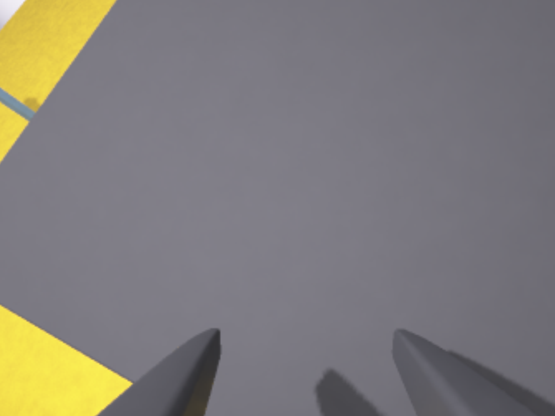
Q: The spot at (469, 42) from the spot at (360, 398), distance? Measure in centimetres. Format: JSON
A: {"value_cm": 25.4}
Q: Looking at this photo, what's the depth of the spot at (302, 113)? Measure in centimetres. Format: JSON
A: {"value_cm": 30.1}
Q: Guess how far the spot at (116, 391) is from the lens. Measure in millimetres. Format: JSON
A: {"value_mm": 1269}
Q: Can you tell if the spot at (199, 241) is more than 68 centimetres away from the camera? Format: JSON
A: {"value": false}
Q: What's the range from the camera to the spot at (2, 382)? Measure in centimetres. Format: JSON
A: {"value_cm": 150.9}
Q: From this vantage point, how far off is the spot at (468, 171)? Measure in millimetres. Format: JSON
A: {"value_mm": 221}
